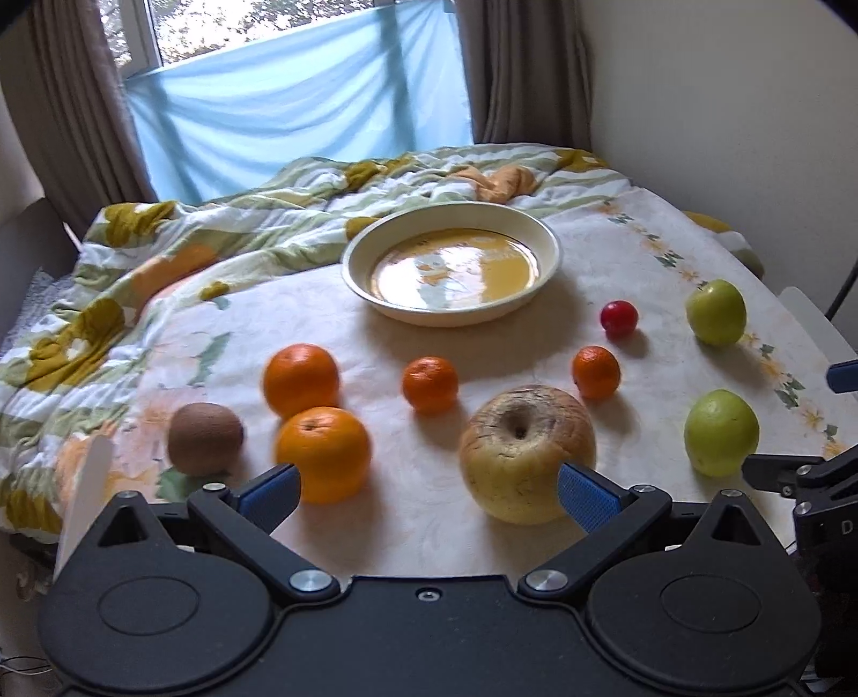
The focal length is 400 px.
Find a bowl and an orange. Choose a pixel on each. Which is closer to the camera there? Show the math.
Bowl: at (391, 231), depth ≈ 39.4 cm
Orange: at (328, 446), depth ≈ 20.1 cm
Depths: 20.1 < 39.4
Closer to the camera: orange
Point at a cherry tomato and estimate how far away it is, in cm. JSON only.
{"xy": [618, 318], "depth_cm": 27.7}
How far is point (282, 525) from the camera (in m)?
0.216
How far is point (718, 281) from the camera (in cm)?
25.0
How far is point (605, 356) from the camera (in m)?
0.238
